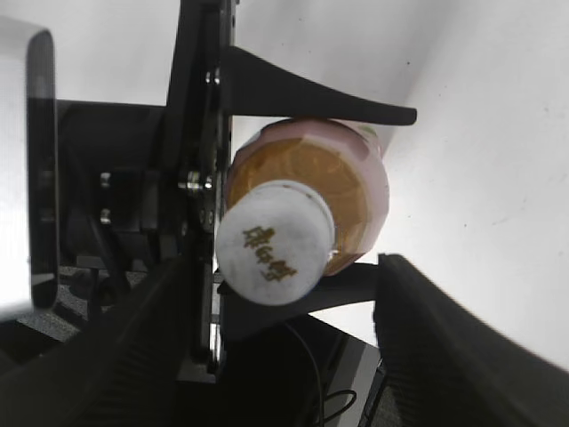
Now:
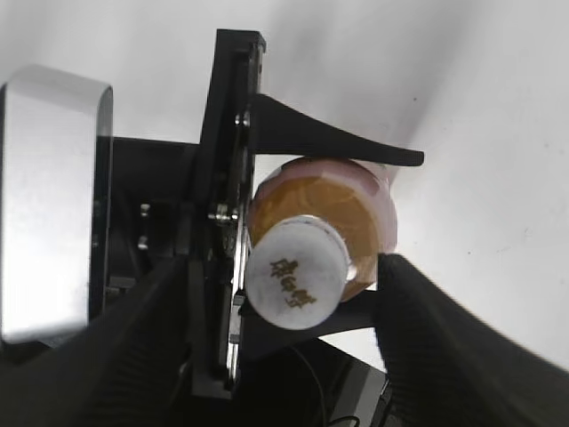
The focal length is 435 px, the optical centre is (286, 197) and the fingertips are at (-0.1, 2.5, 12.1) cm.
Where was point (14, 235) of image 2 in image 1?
out of view
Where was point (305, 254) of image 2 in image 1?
[282, 220]
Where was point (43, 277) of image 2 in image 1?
out of view
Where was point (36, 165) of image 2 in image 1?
out of view
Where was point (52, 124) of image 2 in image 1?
out of view
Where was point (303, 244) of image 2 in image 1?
[280, 209]
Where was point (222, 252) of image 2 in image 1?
[199, 226]
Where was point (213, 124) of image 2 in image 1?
[181, 84]
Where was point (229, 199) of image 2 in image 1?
[202, 166]
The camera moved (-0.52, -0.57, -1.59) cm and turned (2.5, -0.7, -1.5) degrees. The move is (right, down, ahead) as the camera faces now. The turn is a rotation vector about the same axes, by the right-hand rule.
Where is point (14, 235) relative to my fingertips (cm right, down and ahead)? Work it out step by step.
In image 1: out of view, so can't triangulate
Estimated depth ~ 10.9 cm
Right of the camera = (x - centre x) * depth / focal length = (14 - 286) * 10.9 / 435 = -6.8 cm
Down from the camera = (y - centre y) * depth / focal length = (235 - 197) * 10.9 / 435 = 1.0 cm
From the fingertips = (right, down, depth) - fingertips = (-6.8, 1.0, 10.9) - (-0.1, 2.5, 12.1) = (-6.7, -1.5, -1.2) cm
Between the fingers? no
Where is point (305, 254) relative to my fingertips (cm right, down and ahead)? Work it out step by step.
In image 1: (282, 220)
Lens distortion: small
Corrected for the turn = (282, 220) rotated by (-2.5, 0.7, 1.5) degrees = (286, 239)
Disparity in x = 286 - 305 = -19 px
Pixels from centre = 286 - 286 = 0 px
Depth = (focal length * move right - pixels from centre * move ahead) / disparity = (435 * (-0.52) - 0 * (-1.59)) / (-19) = (-226.2 - 0) / (-19) = -226.2 / (-19) = 11.9 cm
Right of the camera = (x - centre x) * depth / focal length = (305 - 286) * 11.9 / 435 = 0.5 cm
Down from the camera = (y - centre y) * depth / focal length = (254 - 197) * 11.9 / 435 = 1.6 cm
From the fingertips = (right, down, depth) - fingertips = (0.5, 1.6, 11.9) - (-0.1, 2.5, 12.1) = (0.6, -0.9, -0.2) cm
Between the fingers? yes
